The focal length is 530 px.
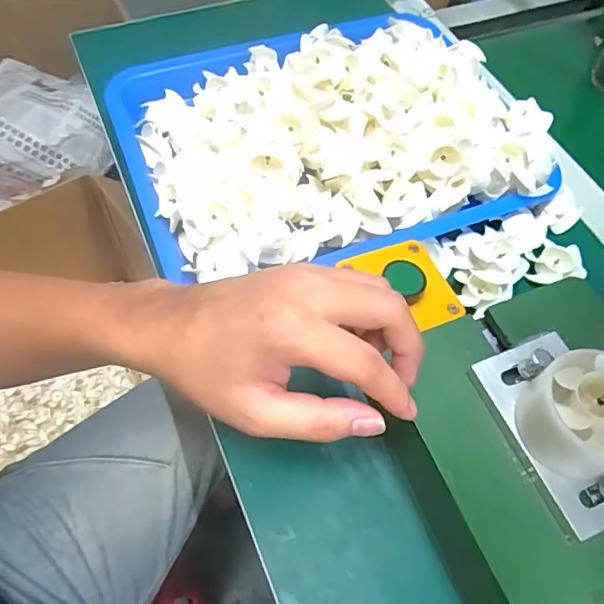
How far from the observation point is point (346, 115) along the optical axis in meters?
0.420

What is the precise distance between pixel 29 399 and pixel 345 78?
0.886m

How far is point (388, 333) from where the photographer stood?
0.836ft

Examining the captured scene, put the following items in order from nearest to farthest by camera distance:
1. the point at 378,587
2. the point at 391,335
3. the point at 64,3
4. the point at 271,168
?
the point at 391,335 → the point at 378,587 → the point at 271,168 → the point at 64,3

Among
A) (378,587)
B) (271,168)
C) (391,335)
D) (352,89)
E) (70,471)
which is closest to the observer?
(391,335)

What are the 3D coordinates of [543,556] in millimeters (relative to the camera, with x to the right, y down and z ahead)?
(120, 127, 269)

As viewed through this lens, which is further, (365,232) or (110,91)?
(110,91)

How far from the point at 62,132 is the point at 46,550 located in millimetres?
707

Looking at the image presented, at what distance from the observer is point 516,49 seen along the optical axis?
63.7cm

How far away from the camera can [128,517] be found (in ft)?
1.626

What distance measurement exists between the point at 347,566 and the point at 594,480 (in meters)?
0.145

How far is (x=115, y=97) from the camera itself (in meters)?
0.454

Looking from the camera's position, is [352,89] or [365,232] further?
[352,89]

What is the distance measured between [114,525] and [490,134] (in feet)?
1.563

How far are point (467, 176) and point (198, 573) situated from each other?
835 millimetres

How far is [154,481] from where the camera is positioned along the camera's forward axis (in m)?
0.514

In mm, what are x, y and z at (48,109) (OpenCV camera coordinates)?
(-437, -332, 905)

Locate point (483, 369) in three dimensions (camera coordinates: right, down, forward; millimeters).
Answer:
(105, 39, 308)

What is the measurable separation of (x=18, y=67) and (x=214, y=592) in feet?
3.447

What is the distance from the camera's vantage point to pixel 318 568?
316mm

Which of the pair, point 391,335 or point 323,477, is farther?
point 323,477

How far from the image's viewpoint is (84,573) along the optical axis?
455 mm

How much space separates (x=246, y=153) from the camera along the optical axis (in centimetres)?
37.3
